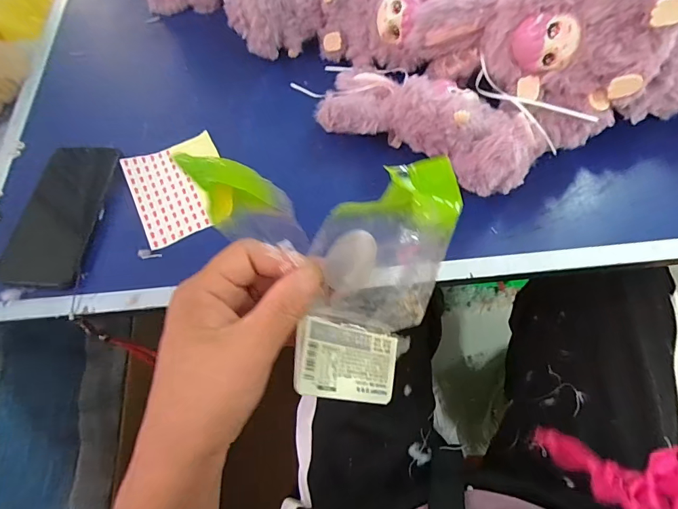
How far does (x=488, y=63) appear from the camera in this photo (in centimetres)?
39.8

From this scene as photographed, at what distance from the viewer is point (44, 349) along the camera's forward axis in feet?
1.547

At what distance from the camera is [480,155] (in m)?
0.361

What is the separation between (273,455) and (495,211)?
48.0 cm

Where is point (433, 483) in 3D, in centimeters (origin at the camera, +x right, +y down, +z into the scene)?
(8.8, 21.2, 37.7)

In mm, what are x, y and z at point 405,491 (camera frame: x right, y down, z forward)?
(66, 237, 407)

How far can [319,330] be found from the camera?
226 mm

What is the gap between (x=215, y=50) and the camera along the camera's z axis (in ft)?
1.744

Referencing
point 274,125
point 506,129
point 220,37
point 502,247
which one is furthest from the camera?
point 220,37

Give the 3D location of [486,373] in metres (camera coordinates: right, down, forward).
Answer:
(0.311, 0.251, 0.859)

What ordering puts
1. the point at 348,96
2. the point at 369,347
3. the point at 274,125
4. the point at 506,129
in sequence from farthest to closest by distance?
1. the point at 274,125
2. the point at 348,96
3. the point at 506,129
4. the point at 369,347

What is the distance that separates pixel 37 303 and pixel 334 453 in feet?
1.071

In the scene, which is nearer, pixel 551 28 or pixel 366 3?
pixel 551 28

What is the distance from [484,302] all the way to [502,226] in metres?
0.547

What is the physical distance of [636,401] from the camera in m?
0.397

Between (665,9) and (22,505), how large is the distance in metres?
0.720

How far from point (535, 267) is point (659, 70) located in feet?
0.654

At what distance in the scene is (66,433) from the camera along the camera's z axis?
47.9 cm

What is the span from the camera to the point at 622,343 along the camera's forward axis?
41.5 cm

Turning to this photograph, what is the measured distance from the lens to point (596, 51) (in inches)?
13.61

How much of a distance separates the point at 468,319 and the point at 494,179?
0.582 metres

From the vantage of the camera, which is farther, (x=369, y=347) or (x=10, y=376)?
(x=10, y=376)

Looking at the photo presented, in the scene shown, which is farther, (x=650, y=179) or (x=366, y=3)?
(x=366, y=3)
